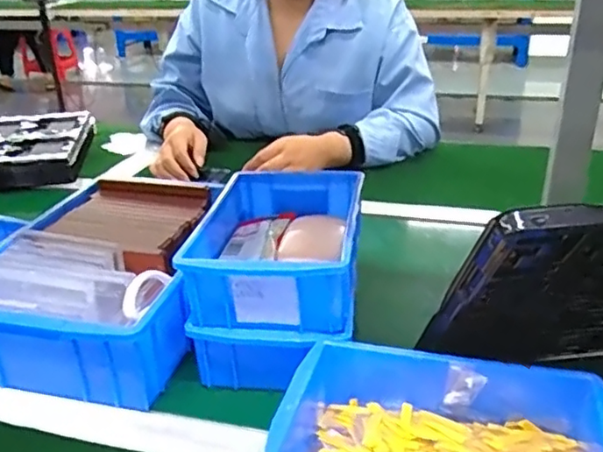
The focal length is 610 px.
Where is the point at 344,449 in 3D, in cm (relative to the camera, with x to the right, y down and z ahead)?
(2.8, 14.6, 39.8)

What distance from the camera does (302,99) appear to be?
1059mm

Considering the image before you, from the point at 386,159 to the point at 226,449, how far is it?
607 millimetres

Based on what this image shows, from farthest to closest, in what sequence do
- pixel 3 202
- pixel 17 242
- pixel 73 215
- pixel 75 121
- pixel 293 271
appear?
pixel 75 121 > pixel 3 202 > pixel 73 215 > pixel 17 242 > pixel 293 271

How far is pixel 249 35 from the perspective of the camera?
107.0 cm

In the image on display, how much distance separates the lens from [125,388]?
18.73 inches

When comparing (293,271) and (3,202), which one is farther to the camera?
(3,202)

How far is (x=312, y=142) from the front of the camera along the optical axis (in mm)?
916

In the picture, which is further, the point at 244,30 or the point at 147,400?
the point at 244,30

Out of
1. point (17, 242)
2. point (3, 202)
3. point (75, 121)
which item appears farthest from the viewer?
point (75, 121)

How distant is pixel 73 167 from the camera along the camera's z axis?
0.95 m

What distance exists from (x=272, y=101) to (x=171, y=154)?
0.25m

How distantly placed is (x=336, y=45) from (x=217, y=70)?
0.708 ft

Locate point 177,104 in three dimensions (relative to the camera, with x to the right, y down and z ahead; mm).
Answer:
(-232, -227, 1134)

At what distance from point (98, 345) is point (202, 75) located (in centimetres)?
75.2

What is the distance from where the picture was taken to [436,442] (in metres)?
0.41

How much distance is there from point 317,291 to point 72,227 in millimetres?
319

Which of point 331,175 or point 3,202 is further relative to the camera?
point 3,202

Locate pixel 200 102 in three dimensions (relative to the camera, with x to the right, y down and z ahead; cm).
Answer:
(-19.2, -23.5, 115.1)

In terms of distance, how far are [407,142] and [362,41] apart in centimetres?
19.4

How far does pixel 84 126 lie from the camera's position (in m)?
1.10

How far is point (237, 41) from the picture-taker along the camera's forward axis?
1070 mm

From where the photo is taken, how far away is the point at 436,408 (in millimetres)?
443
